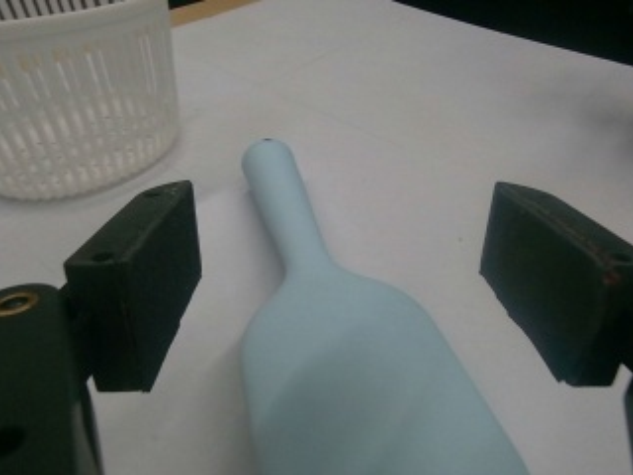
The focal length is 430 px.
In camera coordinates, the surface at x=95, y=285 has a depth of 7.2 centimeters.
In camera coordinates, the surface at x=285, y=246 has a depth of 18.8 centimeters.
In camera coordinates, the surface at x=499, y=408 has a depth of 16.9 centimeters.
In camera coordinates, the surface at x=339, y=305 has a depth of 15.6 centimeters.
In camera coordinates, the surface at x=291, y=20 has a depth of 47.5 centimeters.
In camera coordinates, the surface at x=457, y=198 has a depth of 26.4 centimeters.
